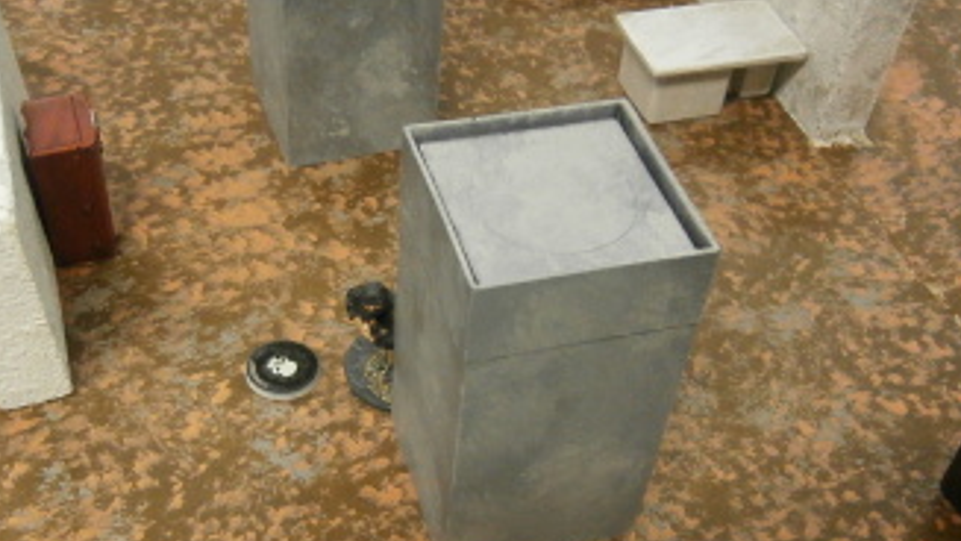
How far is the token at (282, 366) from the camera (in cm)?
48.5
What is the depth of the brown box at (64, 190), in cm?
51.4
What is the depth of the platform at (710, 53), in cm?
61.9
